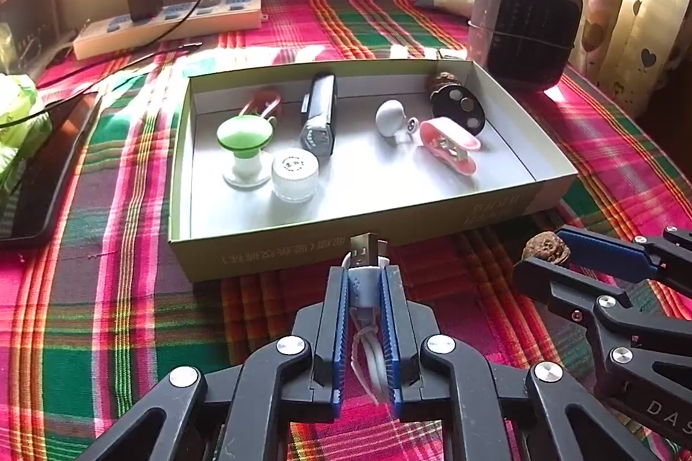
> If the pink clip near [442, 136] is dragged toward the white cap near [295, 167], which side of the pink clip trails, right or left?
right
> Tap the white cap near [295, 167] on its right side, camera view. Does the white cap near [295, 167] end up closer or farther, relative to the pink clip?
farther
